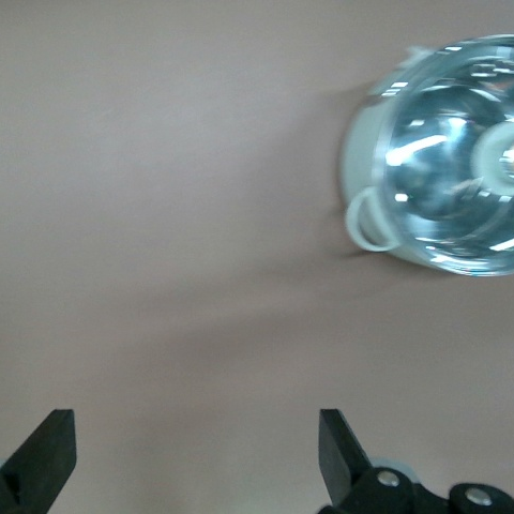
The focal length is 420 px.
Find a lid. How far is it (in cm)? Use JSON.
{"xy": [459, 200], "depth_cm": 46.1}
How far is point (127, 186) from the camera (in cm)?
54.7
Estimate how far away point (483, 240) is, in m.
0.46
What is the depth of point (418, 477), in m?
0.63
